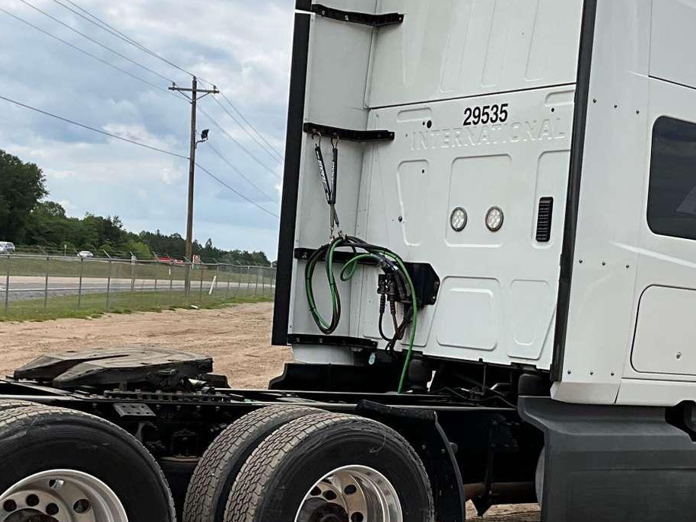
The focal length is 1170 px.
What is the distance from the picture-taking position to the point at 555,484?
572cm

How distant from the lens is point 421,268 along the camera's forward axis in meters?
6.87

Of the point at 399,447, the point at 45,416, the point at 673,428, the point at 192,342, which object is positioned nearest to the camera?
the point at 45,416

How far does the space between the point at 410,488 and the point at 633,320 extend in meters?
1.63

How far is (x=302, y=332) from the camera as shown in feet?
24.3

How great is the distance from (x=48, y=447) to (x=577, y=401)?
289 centimetres

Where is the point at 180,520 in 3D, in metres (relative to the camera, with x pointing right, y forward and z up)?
(-0.77, 5.33, -1.20)

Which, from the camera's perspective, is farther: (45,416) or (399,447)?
(399,447)

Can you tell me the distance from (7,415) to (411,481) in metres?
1.89

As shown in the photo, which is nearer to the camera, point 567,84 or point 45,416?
point 45,416

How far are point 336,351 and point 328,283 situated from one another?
449 millimetres

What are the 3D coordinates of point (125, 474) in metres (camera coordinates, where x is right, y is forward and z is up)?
(-0.88, 4.62, -0.85)

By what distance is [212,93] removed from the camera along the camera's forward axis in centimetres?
5799

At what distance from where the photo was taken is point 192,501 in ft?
16.9

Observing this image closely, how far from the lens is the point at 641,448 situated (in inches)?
239

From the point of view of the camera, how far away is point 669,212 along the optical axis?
20.5ft

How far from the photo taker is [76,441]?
4471 millimetres

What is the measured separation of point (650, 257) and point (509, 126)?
1.05 metres

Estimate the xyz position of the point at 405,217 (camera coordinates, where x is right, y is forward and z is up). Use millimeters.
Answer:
(344, 7041, 257)

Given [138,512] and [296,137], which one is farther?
[296,137]

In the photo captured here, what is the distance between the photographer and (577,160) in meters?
5.84

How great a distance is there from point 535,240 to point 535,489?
1.41m

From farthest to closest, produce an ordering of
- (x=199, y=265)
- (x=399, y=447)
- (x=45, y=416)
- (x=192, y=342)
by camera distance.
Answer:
1. (x=199, y=265)
2. (x=192, y=342)
3. (x=399, y=447)
4. (x=45, y=416)
